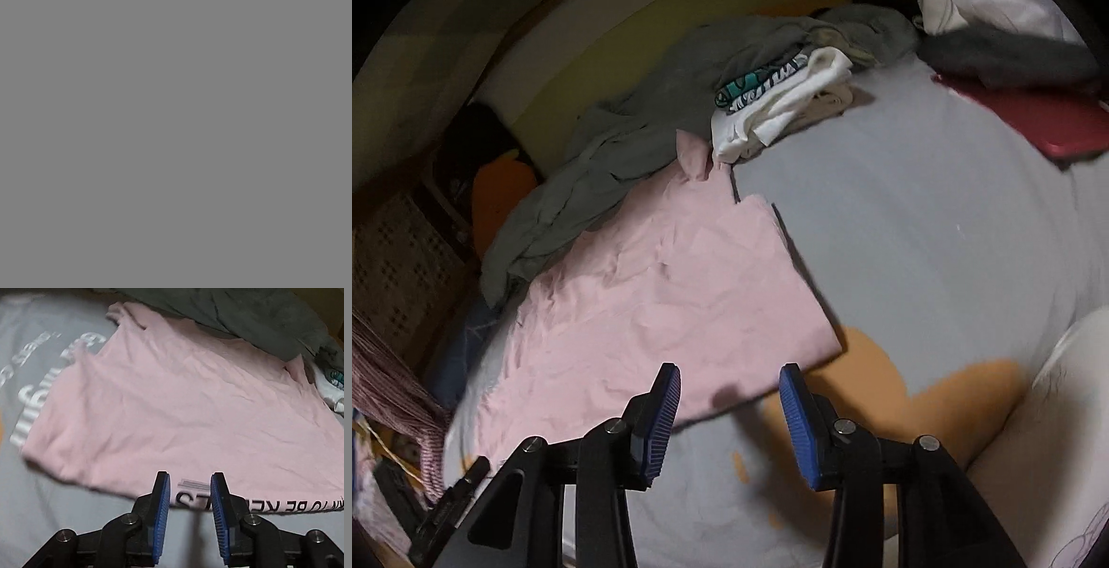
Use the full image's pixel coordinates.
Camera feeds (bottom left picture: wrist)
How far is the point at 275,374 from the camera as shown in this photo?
0.41m

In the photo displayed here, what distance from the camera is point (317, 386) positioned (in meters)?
0.44

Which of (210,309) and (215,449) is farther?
(210,309)

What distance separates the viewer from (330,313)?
99.6 centimetres

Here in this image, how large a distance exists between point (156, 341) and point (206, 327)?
0.36 m

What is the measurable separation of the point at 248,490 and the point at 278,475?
5.0 cm

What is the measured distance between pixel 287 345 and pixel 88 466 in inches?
27.78

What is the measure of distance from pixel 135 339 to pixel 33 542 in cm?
26.3

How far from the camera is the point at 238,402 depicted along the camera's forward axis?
0.26 metres

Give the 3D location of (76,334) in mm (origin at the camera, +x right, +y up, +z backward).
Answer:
(-136, 128, -260)

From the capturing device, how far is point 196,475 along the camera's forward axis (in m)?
0.15

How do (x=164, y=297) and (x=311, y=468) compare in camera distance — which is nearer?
(x=311, y=468)

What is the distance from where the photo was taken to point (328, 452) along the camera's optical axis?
248mm

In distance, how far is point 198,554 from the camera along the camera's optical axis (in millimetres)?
125

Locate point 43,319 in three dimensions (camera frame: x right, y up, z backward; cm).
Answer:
(-20.8, 16.8, -26.6)

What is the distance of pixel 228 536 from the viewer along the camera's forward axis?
0.07 m

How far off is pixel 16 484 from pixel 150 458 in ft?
0.32

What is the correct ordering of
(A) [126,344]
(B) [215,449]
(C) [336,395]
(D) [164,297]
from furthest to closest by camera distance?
(D) [164,297] → (C) [336,395] → (A) [126,344] → (B) [215,449]

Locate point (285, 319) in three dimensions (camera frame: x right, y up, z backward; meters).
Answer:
(0.480, 0.469, -0.748)

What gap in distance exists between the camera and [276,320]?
29.35 inches

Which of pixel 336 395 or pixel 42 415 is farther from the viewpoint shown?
pixel 336 395

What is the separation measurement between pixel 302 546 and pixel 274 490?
0.12 m

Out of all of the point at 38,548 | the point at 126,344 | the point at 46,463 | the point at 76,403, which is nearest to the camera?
the point at 38,548
